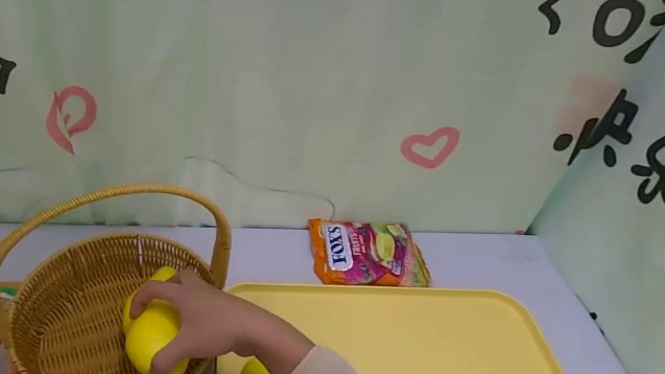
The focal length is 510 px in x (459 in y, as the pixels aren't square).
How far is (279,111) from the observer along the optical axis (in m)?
0.674

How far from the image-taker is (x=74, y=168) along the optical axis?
26.40 inches

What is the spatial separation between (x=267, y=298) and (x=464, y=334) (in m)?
0.257

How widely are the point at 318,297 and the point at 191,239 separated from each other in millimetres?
251

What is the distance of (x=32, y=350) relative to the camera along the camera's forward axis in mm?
570

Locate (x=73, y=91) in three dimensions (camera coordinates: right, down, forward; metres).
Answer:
(-0.340, -0.140, 0.616)

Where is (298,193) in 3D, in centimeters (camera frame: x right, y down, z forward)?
(-5.5, 1.1, 79.6)

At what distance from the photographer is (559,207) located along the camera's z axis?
886 mm

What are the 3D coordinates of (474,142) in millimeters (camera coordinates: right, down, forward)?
(196, -72, 784)

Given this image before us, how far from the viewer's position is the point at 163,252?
666 millimetres

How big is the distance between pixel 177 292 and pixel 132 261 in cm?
19.0

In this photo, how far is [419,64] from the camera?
26.48 inches

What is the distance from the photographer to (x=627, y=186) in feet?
2.565

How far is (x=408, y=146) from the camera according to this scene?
0.762 m

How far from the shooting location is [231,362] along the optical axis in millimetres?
633
